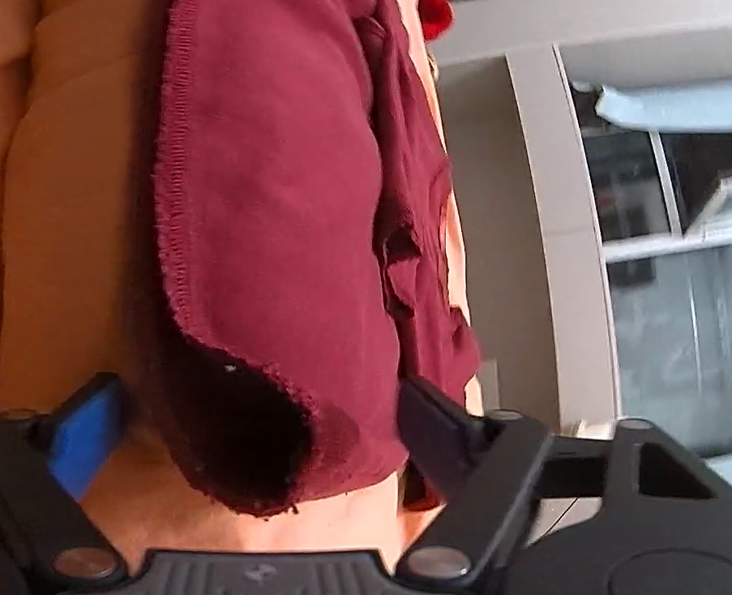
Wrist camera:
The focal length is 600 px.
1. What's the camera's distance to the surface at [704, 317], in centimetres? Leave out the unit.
256.8
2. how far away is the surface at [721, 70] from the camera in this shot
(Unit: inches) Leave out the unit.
86.6
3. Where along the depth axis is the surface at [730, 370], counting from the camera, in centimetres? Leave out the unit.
251.8
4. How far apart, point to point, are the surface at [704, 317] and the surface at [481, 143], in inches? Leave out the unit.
53.8
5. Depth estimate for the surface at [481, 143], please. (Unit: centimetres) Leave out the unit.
263.1
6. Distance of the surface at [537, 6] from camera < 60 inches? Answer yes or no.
no
